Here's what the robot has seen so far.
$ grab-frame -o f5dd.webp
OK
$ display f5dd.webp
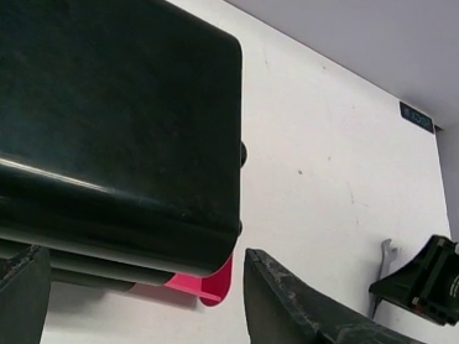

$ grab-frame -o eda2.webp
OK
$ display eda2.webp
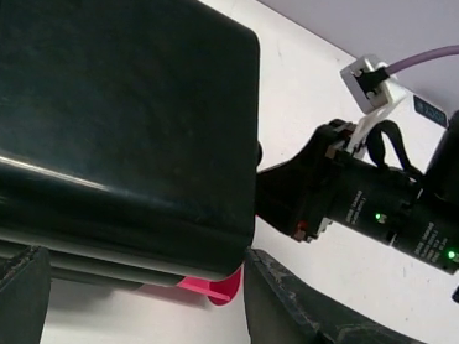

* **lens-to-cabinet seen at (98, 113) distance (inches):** 10.3
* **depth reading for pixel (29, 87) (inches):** 9.4
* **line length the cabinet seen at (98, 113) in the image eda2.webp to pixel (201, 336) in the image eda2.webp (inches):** 11.9
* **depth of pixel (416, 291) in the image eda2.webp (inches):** 29.8
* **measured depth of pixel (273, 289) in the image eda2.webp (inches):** 4.3
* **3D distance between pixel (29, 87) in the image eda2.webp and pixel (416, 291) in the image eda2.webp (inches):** 26.8
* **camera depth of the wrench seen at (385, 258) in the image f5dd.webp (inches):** 29.8
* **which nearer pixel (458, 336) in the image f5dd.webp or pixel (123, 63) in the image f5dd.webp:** pixel (123, 63) in the image f5dd.webp
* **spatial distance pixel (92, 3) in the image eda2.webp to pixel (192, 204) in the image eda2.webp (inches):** 5.1
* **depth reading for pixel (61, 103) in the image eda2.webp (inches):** 9.8
